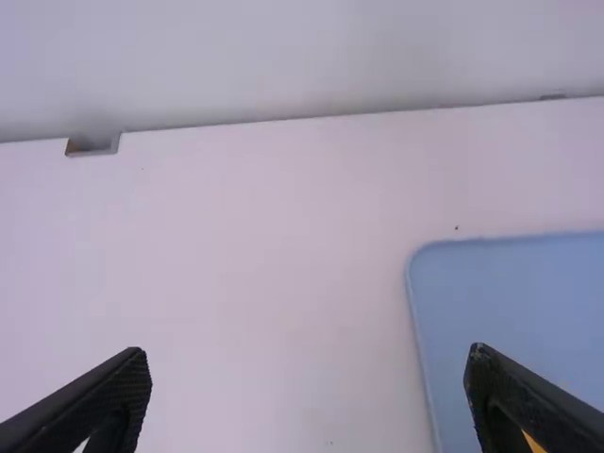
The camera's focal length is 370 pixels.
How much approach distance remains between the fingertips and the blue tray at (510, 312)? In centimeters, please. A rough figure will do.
around 20cm
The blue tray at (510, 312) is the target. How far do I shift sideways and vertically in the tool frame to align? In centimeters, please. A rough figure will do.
right: 19cm, then down: 14cm
